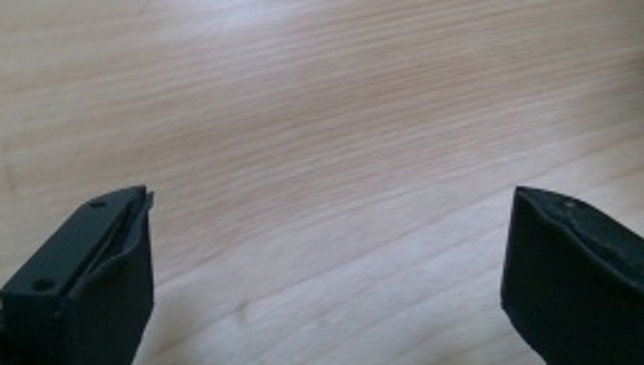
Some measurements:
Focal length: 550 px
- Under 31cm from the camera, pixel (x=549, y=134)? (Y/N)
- Y
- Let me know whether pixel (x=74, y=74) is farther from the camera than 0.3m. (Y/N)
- N
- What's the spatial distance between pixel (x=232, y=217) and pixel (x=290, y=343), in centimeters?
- 3.2cm
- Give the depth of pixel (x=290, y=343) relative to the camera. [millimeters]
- 115mm
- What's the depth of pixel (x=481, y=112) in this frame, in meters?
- 0.152m
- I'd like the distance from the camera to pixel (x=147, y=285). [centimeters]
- 8.6cm
